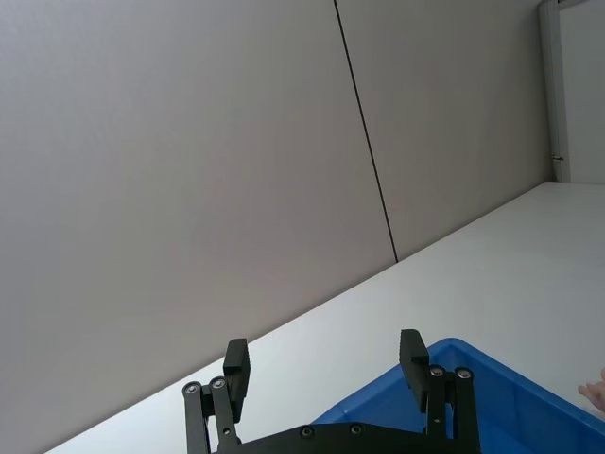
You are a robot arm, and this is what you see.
> Work out which of point column 397, row 171 and point column 273, row 127 is closer to the camera.
Point column 273, row 127 is nearer.
> In this image, which is closer: point column 242, row 71 or point column 25, row 98?
Should be point column 25, row 98.
> Tell which is farther away: point column 54, row 25 or point column 592, row 29.
Point column 592, row 29, I'd say.
> need distance point column 153, row 401 to point column 54, row 25
Straight line: 465 millimeters.
> From where this photo was taken, how far away is point column 153, row 401?
488 millimeters.
